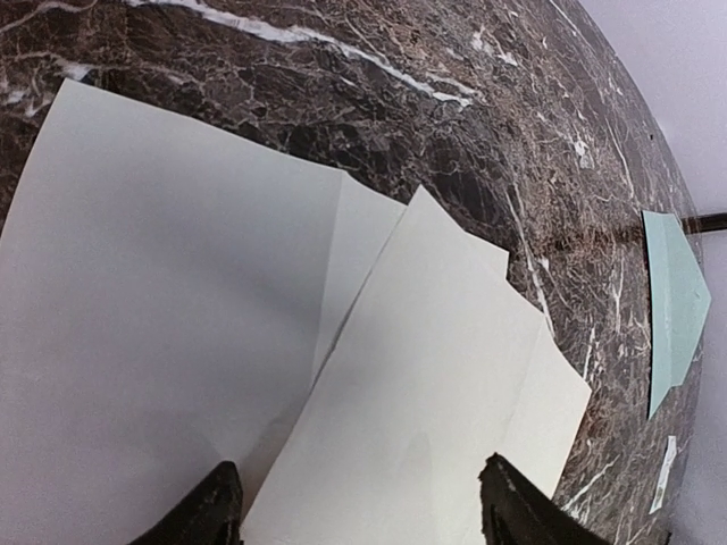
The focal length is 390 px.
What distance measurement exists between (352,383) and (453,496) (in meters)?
0.08

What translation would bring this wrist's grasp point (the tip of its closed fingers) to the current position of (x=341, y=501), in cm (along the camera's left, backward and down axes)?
(0.7, -2.6, 2.4)

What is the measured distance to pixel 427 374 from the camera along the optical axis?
142 mm

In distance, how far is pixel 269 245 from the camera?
0.11 metres

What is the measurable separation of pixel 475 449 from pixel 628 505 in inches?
12.79

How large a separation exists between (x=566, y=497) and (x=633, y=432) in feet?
0.47

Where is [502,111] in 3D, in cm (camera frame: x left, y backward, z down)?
(-7.9, -18.5, -8.6)

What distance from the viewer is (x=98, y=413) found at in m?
0.08

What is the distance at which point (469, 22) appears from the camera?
0.592 ft

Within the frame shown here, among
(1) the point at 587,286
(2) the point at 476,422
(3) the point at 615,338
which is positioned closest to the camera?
(2) the point at 476,422

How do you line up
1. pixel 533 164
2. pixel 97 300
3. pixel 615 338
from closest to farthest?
pixel 97 300
pixel 533 164
pixel 615 338

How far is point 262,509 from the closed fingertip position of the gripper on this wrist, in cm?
3.8

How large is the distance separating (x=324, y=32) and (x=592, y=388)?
0.26 metres

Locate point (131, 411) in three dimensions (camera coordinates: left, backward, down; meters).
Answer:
(0.059, -0.087, 0.036)

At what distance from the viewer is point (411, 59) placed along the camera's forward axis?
0.15 m

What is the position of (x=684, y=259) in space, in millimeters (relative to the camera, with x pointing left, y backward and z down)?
(-404, -357, -18)

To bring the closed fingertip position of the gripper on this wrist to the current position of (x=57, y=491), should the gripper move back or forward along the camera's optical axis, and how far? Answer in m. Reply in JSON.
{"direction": "back", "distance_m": 0.020}

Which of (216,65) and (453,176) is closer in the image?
(216,65)

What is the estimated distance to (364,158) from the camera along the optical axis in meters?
0.13

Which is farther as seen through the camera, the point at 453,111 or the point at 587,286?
the point at 587,286

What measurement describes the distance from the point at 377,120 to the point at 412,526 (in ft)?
0.52

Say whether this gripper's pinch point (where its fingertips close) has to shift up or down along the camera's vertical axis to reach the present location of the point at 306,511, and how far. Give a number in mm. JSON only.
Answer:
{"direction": "down", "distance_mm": 24}

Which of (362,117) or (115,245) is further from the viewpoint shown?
(362,117)

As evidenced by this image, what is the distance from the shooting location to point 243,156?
11.0 cm

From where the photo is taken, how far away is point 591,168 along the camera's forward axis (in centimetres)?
24.5

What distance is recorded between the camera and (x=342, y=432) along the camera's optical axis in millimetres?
121

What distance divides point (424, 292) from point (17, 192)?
136 mm
